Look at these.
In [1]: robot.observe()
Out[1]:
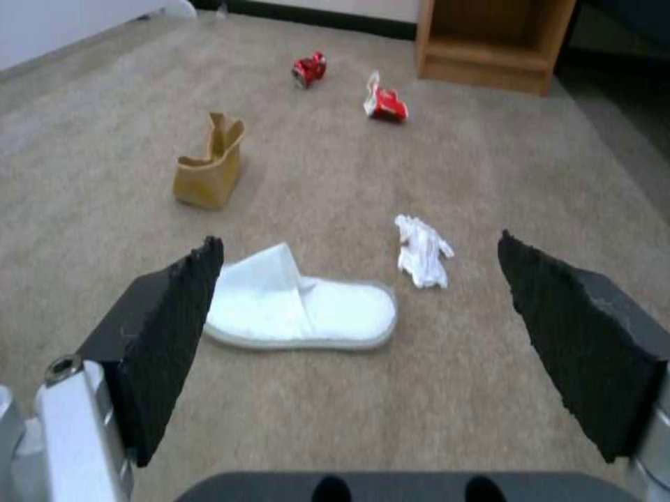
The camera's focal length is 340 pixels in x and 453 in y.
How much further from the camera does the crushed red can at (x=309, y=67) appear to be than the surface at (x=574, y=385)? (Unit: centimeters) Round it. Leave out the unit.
89
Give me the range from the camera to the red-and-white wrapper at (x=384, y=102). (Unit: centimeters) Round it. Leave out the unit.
85
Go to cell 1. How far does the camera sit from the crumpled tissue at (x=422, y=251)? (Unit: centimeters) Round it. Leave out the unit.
53
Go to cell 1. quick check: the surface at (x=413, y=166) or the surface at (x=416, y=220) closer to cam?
surface at (x=416, y=220)
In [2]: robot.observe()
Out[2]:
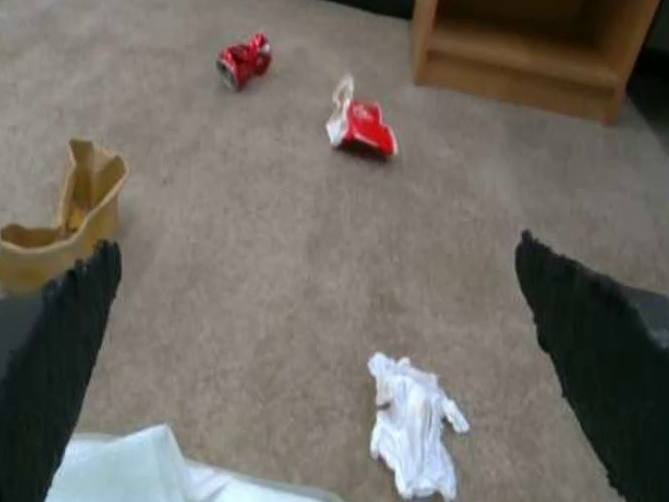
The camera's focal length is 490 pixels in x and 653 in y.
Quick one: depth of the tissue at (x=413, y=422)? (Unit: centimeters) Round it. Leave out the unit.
44
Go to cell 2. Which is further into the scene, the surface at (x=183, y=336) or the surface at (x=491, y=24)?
surface at (x=491, y=24)
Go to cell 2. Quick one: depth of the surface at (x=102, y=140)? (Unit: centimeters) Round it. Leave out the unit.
71
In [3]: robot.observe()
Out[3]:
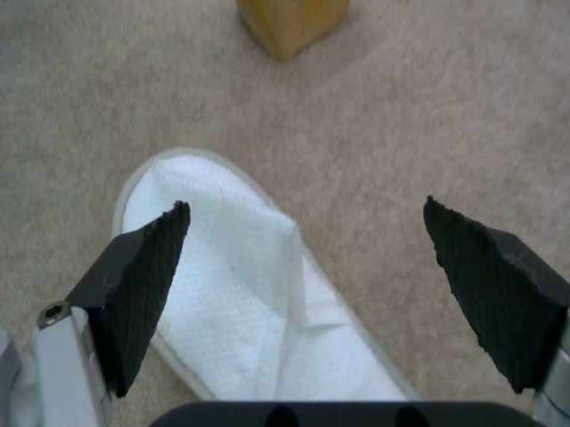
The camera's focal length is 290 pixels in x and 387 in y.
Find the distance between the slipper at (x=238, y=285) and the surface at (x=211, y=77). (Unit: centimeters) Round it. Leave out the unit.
19
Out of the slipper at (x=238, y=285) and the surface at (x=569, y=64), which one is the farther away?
surface at (x=569, y=64)
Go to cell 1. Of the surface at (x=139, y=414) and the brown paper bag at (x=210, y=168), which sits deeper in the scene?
brown paper bag at (x=210, y=168)
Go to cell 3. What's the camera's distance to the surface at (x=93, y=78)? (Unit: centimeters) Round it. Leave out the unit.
29
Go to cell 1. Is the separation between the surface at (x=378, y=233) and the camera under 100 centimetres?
yes
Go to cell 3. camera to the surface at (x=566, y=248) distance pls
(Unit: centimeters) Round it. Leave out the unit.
26
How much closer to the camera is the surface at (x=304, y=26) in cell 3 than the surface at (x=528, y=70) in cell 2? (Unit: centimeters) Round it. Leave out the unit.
71
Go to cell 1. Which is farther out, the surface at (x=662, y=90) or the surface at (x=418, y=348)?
surface at (x=662, y=90)
